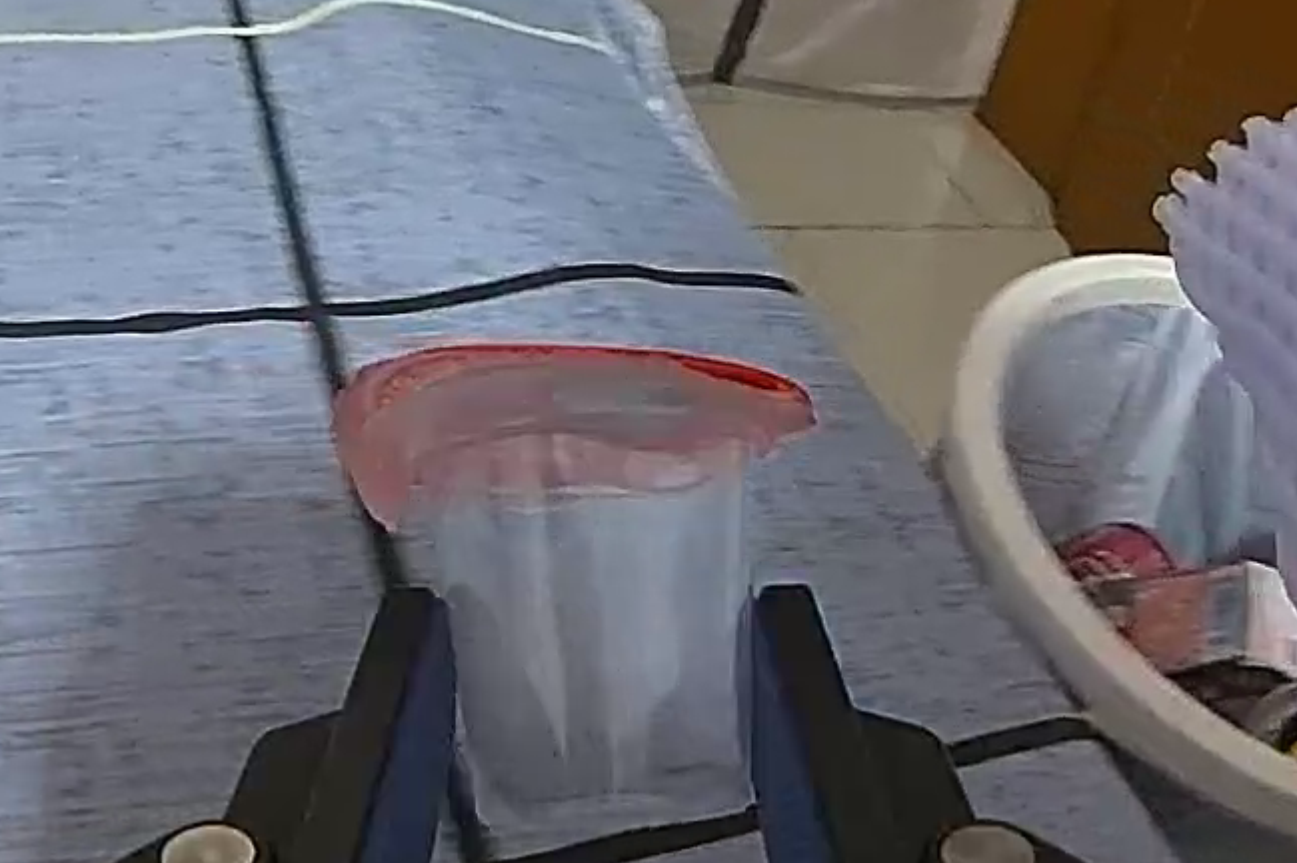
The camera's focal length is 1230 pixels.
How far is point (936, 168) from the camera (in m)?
1.568
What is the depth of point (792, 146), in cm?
153.4
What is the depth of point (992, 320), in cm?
37.0
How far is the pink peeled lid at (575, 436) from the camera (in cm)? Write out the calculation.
Physical size ≈ 1.3 cm
Endpoints: (563, 345), (583, 489)
Size in pixels = √((583 − 563)² + (489 − 345)²) = 145 px
Distance from the camera = focal length × physical size / size in pixels = 1230 × 1.3 / 145 = 11.0 cm
